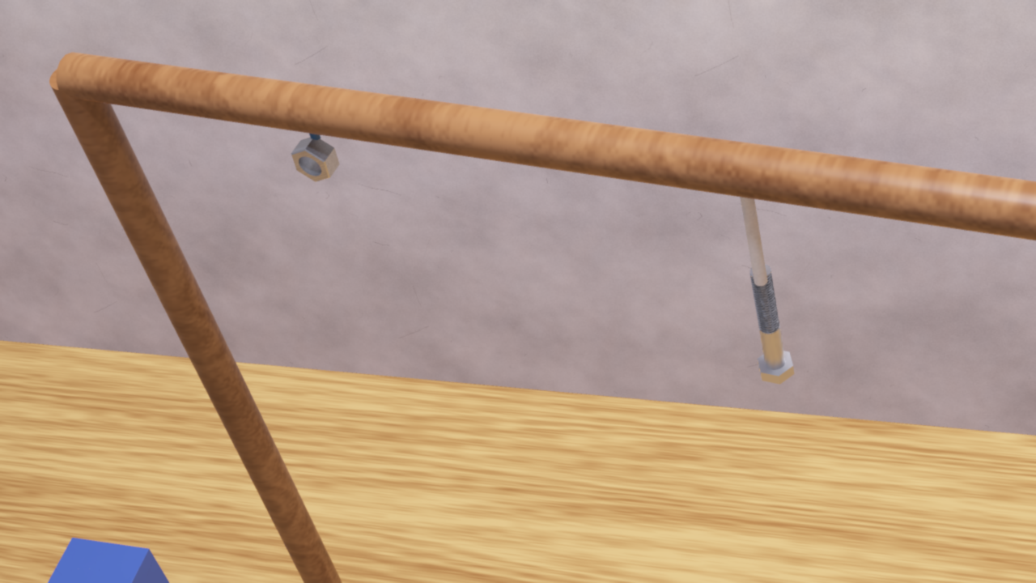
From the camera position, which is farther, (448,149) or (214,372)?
(214,372)

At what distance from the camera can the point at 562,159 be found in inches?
15.57

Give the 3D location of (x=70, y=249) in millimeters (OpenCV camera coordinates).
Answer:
(-304, -28, 1225)

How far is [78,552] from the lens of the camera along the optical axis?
0.822 metres

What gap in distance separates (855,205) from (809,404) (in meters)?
0.768

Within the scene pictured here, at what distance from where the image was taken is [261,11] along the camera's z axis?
1.004m

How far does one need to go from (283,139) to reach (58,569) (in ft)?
1.136

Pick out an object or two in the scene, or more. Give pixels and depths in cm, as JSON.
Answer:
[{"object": "bolt", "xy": [767, 316], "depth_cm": 41.6}]

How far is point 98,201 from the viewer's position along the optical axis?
117.6 cm

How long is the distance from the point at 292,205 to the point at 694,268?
0.836ft

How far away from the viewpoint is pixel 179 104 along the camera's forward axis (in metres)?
0.439

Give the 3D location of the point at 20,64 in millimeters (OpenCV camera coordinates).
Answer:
(-302, -138, 1096)

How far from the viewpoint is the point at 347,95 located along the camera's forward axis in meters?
0.419

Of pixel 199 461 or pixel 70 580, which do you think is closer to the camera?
pixel 70 580

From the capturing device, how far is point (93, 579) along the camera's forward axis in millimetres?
809

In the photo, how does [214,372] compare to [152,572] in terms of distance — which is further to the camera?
[152,572]

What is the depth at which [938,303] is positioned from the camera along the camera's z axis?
1023 millimetres

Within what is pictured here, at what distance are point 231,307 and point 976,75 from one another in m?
0.545
